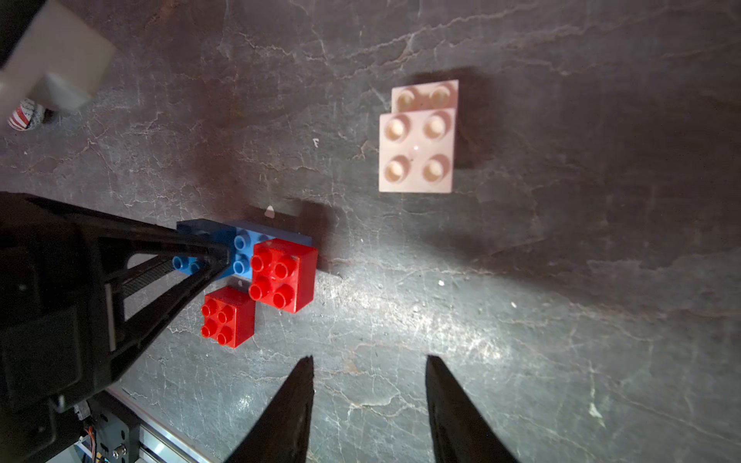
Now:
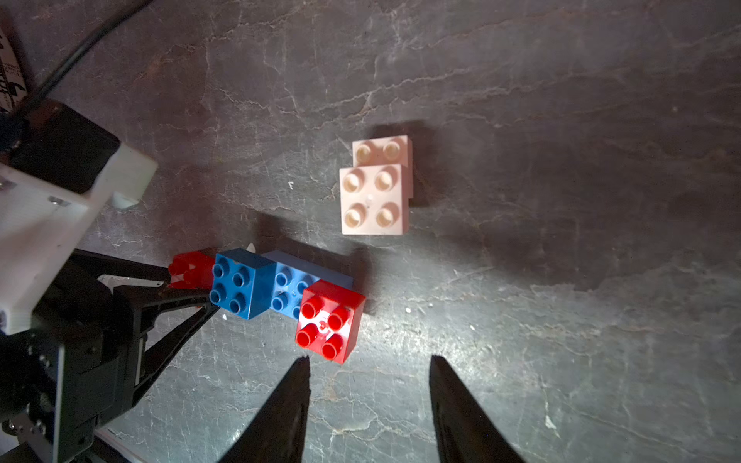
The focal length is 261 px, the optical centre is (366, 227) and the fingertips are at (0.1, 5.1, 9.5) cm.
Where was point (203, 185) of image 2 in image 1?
[219, 142]
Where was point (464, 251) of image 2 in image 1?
[511, 220]
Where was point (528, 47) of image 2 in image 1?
out of view
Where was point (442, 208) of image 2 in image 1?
[488, 171]
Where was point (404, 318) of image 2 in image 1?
[436, 291]
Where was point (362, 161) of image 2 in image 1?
[403, 110]
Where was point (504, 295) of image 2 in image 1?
[555, 270]
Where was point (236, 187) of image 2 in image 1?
[255, 144]
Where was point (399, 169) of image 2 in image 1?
[453, 115]
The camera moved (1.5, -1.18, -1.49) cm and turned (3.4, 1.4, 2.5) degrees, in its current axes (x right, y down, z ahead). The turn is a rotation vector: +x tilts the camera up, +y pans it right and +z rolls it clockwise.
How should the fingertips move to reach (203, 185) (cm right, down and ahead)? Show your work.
Same point in image 1: (219, 142)
Lens distortion: small, but non-square pixels can throw off triangulation
Estimated depth ≈ 21.2 cm
Right of the camera ≈ -13.3 cm
Down from the camera ≈ -3.2 cm
Offset = (right, down, depth) - fingertips = (-13.3, -3.2, 21.2) - (0.1, 5.1, 9.5) = (-13.4, -8.3, 11.7) cm
Between the fingers? no
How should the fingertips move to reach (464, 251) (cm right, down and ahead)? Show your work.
Same point in image 1: (511, 220)
Lens distortion: small
With the camera's turn undone = (511, 220) rotated by (-3.4, -1.4, -2.5) degrees = (503, 229)
Parallax in x = 503 - 464 = 39 px
Pixels from centre = 503 - 366 = 137 px
Depth = (focal length * move right - pixels from centre * move ahead) / parallax = (261 * 1.5 - 137 * (-1.49)) / 39 = (391.5 - (-204.13)) / 39 = 595.63 / 39 = 15.3 cm
Right of the camera = (x - centre x) * depth / focal length = (464 - 366) * 15.3 / 261 = 5.7 cm
Down from the camera = (y - centre y) * depth / focal length = (251 - 227) * 15.3 / 261 = 1.4 cm
Offset = (right, down, depth) - fingertips = (5.7, 1.4, 15.3) - (0.1, 5.1, 9.5) = (5.6, -3.7, 5.8) cm
Between the fingers? no
